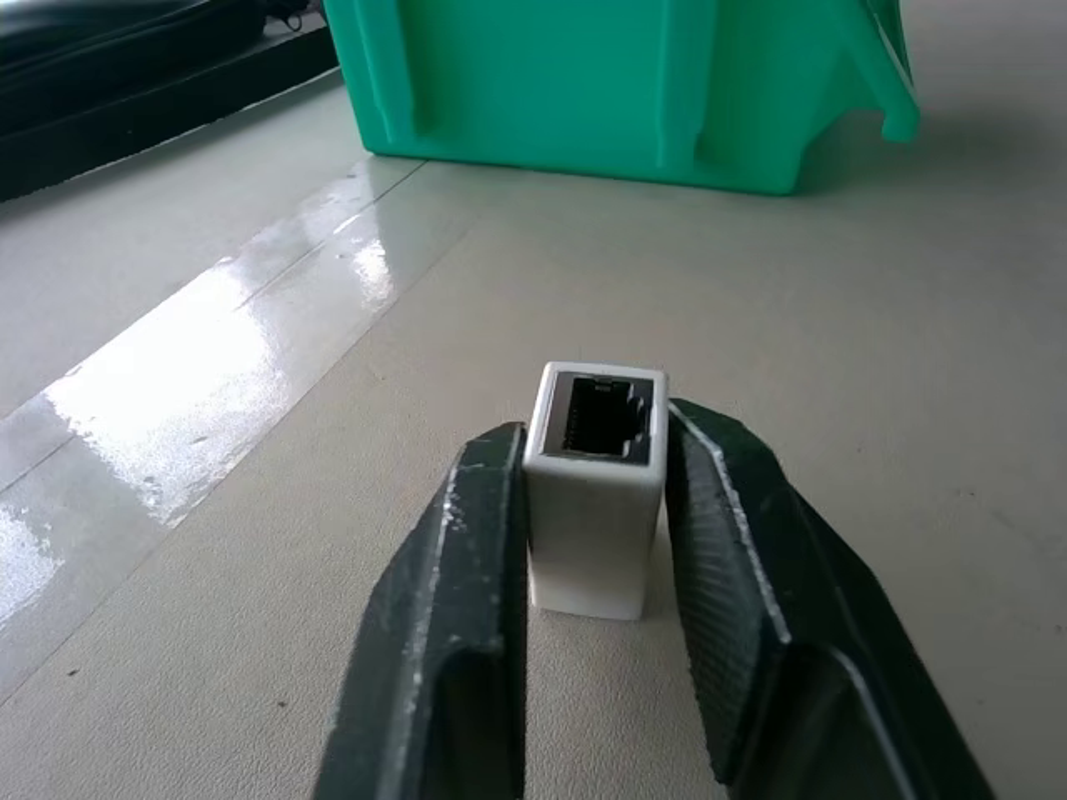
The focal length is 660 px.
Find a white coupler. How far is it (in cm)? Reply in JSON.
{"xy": [587, 517], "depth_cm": 9.4}
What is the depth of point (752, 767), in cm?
6.8
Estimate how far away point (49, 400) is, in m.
0.155
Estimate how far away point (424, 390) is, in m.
0.144
